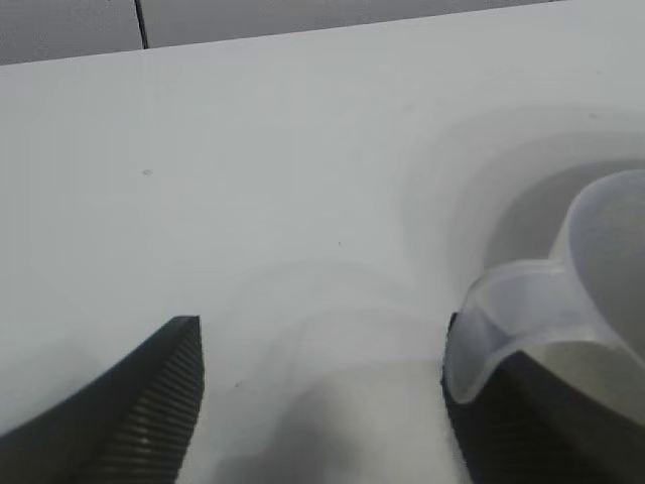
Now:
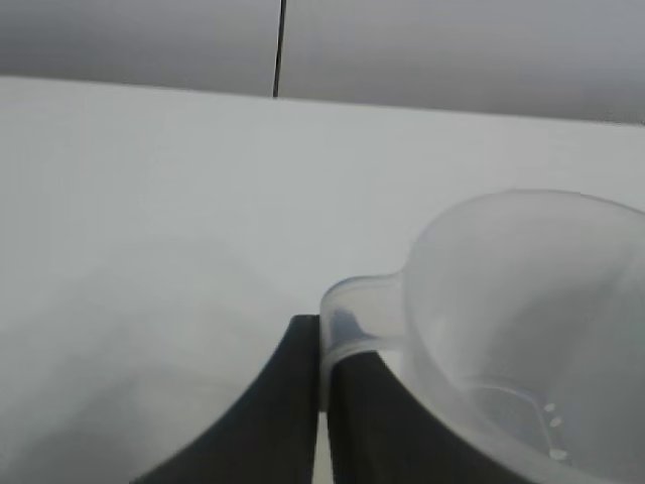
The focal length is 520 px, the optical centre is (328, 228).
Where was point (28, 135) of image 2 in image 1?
out of view
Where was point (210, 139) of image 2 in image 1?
[90, 146]
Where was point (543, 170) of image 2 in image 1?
[476, 98]
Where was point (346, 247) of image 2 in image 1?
[295, 232]
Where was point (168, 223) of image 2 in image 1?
[62, 260]
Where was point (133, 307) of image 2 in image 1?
[40, 383]
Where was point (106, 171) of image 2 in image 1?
out of view
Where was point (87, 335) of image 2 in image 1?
out of view
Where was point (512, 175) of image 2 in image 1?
[447, 111]
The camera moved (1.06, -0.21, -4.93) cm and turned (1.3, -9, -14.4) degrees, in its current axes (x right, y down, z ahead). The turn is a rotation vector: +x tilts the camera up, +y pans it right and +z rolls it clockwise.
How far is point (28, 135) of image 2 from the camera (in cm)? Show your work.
Match in image 1: out of view, so can't triangulate
Depth by eye ≈ 30.0 cm
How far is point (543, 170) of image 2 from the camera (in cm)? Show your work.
Match in image 1: (476, 98)
Lens distortion: small
With the camera's turn undone = (476, 98) rotated by (-1.3, 9, 14.4) degrees = (596, 156)
Parallax in x = 596 − 543 = 53 px
Pixels from centre = 596 − 328 = 268 px
Depth = (focal length × move right − pixels from centre × move ahead) ÷ parallax = (520 × 1.06 − 268 × (-4.93)) ÷ 53 = (551.2 − (-1321.24)) ÷ 53 = 1872.44 ÷ 53 = 35.3 cm
